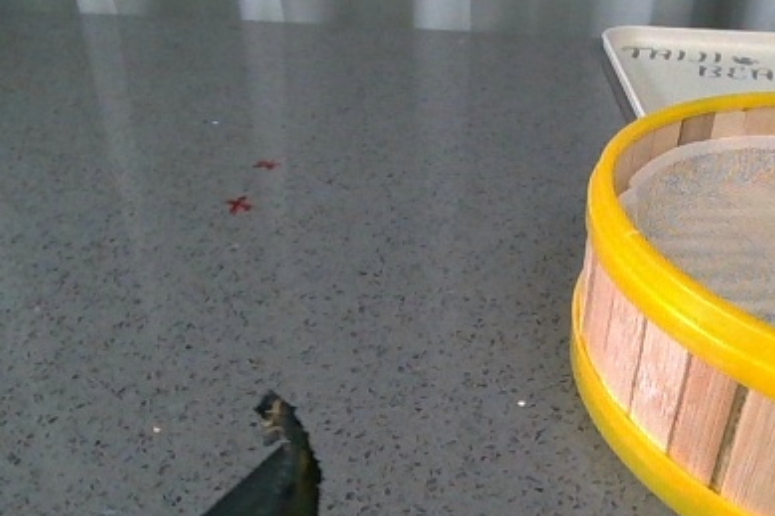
Tell me the sideways distance I'd have to cover to line up with the steamer basket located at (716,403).
a. 4.8 cm to the right
b. 4.8 cm to the left
Answer: a
How far must the end effector move forward until its tips are level with the steamer basket?
a. 0.9 cm
b. 8.4 cm
c. 3.9 cm
d. 1.8 cm
Answer: b
